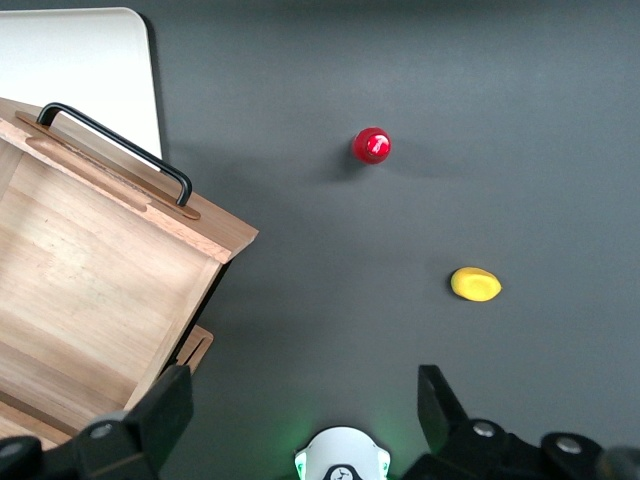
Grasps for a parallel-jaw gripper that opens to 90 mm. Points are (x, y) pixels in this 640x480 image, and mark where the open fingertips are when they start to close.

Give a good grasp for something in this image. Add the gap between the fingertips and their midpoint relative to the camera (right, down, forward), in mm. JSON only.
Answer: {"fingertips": [[373, 125], [375, 167]], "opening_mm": 53, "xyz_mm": [62, -118, 489]}

